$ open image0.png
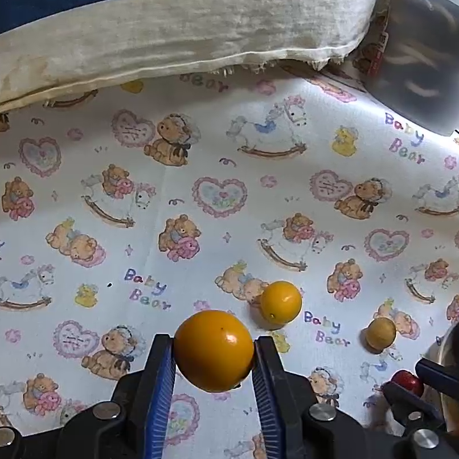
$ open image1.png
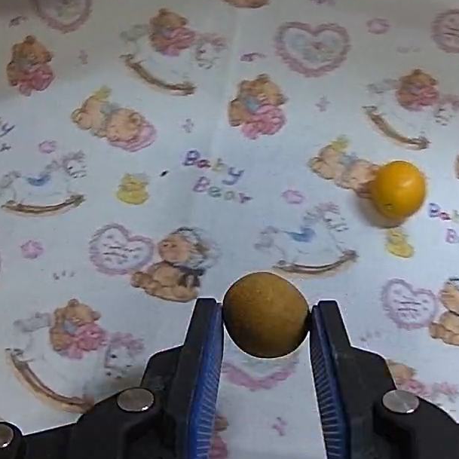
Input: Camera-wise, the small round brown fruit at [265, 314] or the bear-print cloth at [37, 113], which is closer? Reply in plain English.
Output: In the depth comparison of the small round brown fruit at [265, 314] and the bear-print cloth at [37, 113], the closer one is the small round brown fruit.
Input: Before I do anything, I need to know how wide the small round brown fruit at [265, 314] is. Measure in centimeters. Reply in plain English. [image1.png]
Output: The real width of the small round brown fruit at [265, 314] is roughly 2.5 centimeters.
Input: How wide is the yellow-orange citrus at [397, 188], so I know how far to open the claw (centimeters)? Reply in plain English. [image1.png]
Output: The true width of the yellow-orange citrus at [397, 188] is 3.1 centimeters.
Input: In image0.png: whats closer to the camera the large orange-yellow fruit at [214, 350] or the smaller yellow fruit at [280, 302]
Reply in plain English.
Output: Looking at the large orange-yellow fruit at [214, 350] and the smaller yellow fruit at [280, 302], the camera sits closer to the large orange-yellow fruit.
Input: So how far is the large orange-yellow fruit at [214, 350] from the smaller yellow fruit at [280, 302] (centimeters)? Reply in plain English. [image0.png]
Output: Straight-line distance, the large orange-yellow fruit at [214, 350] to the smaller yellow fruit at [280, 302]: 12.6 centimeters.
